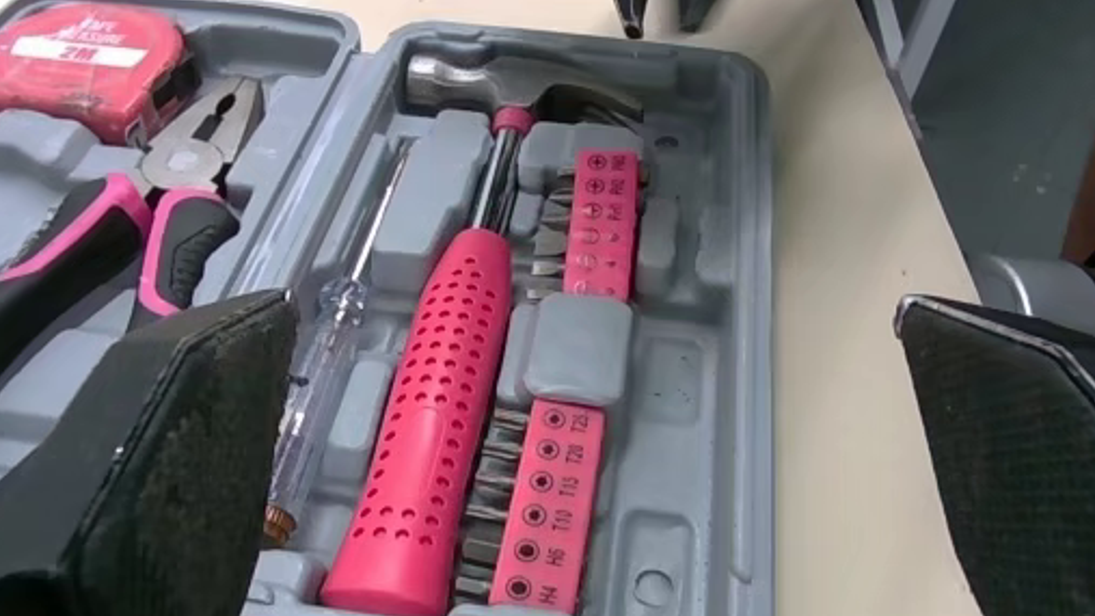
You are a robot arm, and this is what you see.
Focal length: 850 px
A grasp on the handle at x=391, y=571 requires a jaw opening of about 0.8in.
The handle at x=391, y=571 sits 5.9in from the camera.
